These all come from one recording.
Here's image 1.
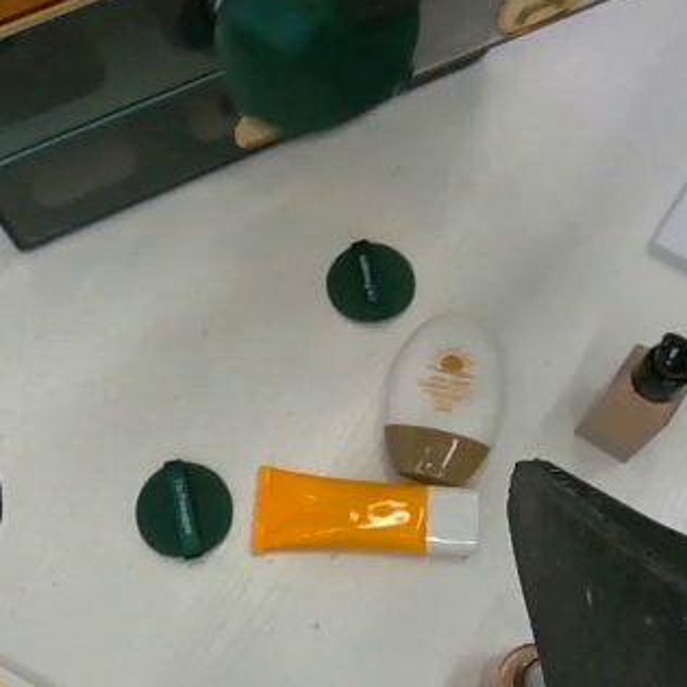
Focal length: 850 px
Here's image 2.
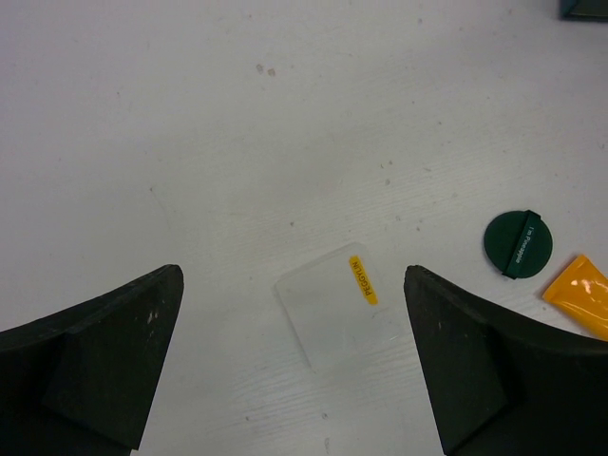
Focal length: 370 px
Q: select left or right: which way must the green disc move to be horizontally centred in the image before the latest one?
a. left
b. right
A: b
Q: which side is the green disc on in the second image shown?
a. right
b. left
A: a
